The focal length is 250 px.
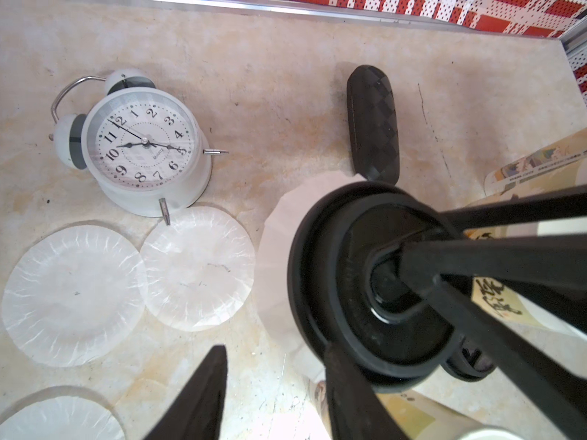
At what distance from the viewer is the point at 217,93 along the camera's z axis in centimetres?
30.3

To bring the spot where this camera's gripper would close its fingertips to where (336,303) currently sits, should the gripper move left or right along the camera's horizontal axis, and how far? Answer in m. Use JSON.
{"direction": "right", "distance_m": 0.024}

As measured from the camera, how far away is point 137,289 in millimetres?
234

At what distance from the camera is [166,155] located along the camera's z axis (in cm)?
23.0

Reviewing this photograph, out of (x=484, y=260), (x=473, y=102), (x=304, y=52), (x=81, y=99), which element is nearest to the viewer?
(x=484, y=260)

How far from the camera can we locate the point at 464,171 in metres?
0.39

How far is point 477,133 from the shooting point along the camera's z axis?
41.0 cm

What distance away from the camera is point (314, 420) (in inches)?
10.28

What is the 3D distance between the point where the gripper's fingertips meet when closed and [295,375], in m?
0.20

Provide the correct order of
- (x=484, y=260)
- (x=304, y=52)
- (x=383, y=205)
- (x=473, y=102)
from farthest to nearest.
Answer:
(x=473, y=102) → (x=304, y=52) → (x=383, y=205) → (x=484, y=260)

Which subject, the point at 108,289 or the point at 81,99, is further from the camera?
the point at 81,99

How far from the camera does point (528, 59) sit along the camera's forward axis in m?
0.49

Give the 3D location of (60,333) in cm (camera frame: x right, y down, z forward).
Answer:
(-21.3, 9.7, 21.1)

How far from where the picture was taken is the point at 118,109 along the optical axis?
224mm

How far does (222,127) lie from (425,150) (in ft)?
0.95

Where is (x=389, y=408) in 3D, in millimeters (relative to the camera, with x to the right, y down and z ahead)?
(62, 114, 167)

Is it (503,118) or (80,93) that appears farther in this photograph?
(503,118)

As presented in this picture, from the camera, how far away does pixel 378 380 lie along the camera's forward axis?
0.360 ft

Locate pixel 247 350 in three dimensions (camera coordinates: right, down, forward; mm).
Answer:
(-48, 127, 256)

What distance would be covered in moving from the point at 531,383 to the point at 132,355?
279 mm

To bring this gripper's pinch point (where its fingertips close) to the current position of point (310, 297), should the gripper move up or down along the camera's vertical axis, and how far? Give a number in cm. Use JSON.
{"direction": "up", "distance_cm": 1.9}

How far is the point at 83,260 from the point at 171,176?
116 mm

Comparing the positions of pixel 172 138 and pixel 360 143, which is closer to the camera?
pixel 172 138

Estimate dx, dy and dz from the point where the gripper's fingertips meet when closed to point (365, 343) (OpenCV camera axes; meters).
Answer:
(0.035, -0.004, 0.005)

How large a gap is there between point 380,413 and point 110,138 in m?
0.27

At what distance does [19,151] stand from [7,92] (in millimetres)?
65

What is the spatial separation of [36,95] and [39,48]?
0.06 metres
